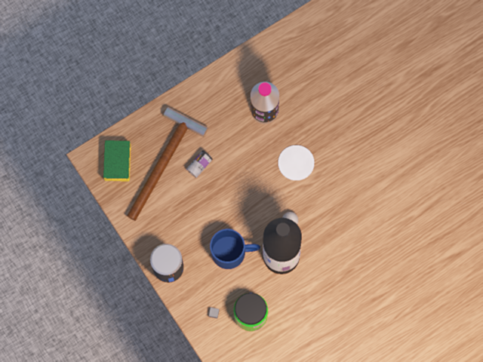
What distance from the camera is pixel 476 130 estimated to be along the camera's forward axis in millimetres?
4207

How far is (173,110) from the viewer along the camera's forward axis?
420.5 centimetres

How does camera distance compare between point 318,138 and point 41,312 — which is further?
point 41,312

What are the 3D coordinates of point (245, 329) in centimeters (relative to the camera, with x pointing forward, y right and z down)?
(408.2, 1.0, 35.2)

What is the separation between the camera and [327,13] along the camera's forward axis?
168.56 inches

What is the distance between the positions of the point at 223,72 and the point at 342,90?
0.296m

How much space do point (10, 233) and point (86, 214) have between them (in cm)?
22.0

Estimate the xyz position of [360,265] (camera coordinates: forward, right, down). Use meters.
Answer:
(4.132, 0.284, 0.203)

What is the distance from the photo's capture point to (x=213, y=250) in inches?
162.99

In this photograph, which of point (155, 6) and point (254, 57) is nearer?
point (254, 57)

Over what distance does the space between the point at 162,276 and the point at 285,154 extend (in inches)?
17.09

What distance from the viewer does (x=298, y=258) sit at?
405.6 centimetres

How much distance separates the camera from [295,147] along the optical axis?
4.198 m

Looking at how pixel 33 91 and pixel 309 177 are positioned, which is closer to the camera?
pixel 309 177

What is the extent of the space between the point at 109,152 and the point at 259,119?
372 mm

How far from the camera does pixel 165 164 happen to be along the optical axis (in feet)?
13.693

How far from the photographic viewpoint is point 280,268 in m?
4.050
